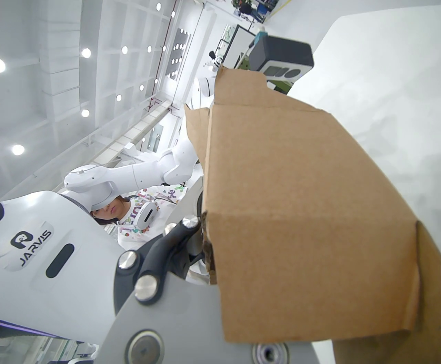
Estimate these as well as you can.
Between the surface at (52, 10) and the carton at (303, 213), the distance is 5083 millimeters.
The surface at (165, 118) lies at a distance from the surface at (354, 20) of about 6290 millimeters.
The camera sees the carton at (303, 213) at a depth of 53 millimeters.
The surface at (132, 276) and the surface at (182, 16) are 7210 millimeters apart.
